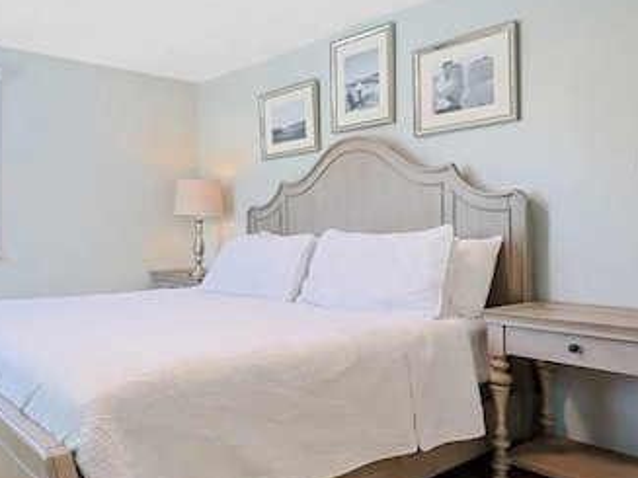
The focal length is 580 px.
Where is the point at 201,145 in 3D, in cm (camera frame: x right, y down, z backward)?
(-98, -78, -474)

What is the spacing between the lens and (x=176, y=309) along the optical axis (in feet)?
8.62

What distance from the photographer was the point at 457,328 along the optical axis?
2.32 metres

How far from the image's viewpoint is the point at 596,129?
8.43ft

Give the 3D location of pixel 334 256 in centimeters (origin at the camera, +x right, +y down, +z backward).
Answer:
(7, 9, -285)

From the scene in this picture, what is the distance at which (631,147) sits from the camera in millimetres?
2477

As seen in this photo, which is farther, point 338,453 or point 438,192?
point 438,192

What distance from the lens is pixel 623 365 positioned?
2012 mm

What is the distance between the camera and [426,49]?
3122mm

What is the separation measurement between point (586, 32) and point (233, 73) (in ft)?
8.52

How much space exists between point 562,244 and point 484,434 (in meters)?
0.91

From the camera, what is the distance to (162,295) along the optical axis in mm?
3135

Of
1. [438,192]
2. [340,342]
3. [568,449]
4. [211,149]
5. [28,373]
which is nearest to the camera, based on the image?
[28,373]

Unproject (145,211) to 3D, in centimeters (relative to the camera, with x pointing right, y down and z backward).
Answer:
(-137, -22, -444)

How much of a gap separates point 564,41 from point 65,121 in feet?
10.4

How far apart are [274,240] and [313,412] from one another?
5.41ft

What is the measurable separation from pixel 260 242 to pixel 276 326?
1281 mm

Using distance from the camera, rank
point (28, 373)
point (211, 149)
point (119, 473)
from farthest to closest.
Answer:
1. point (211, 149)
2. point (28, 373)
3. point (119, 473)

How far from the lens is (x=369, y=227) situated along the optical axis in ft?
10.8

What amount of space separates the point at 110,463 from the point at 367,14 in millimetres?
2817

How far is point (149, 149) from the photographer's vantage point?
4.45 m

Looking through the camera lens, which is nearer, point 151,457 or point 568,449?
point 151,457

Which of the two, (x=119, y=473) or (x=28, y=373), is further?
(x=28, y=373)
